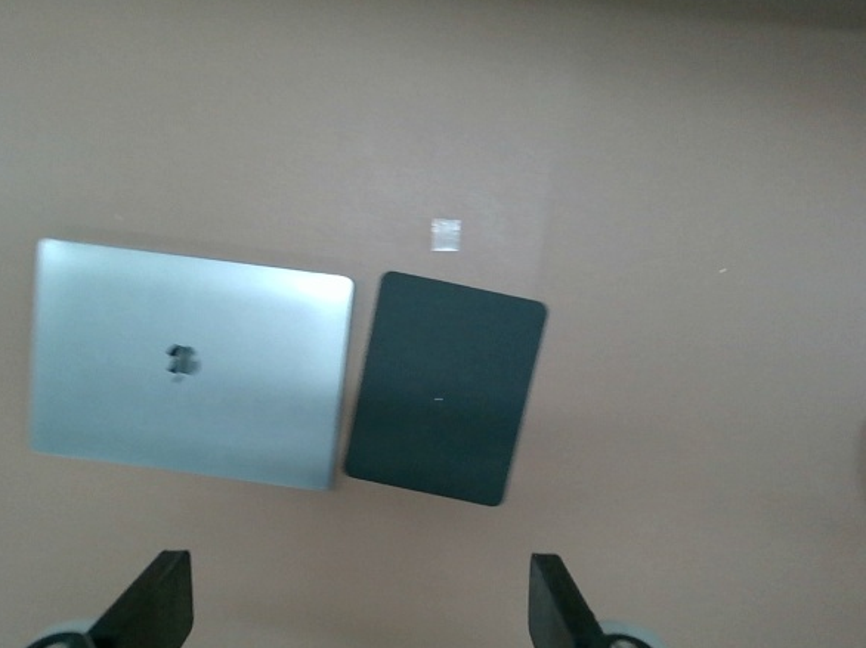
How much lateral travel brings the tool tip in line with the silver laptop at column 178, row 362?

20.2 centimetres left or so.

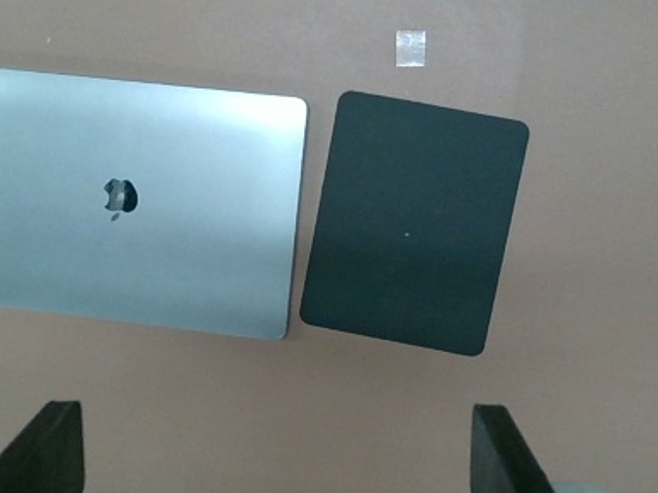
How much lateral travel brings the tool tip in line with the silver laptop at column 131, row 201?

15.2 centimetres left or so.

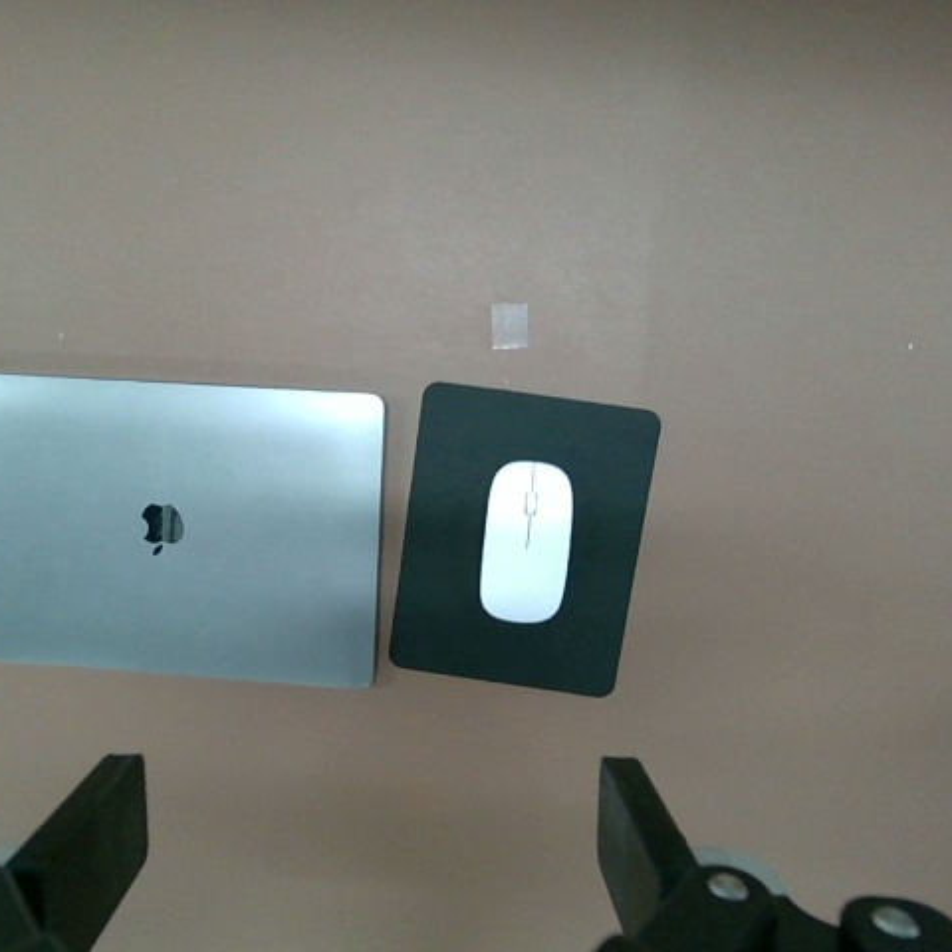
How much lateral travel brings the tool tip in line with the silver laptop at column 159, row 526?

17.6 centimetres left or so.

